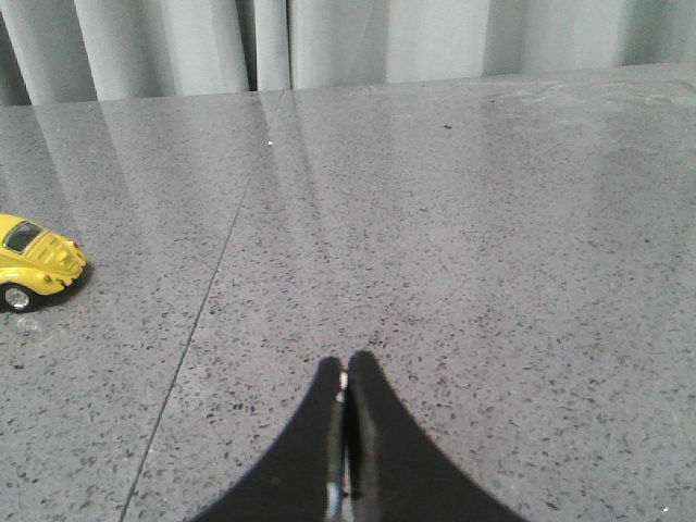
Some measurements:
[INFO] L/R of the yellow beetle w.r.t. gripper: left
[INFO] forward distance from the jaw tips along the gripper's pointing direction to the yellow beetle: 0.153 m
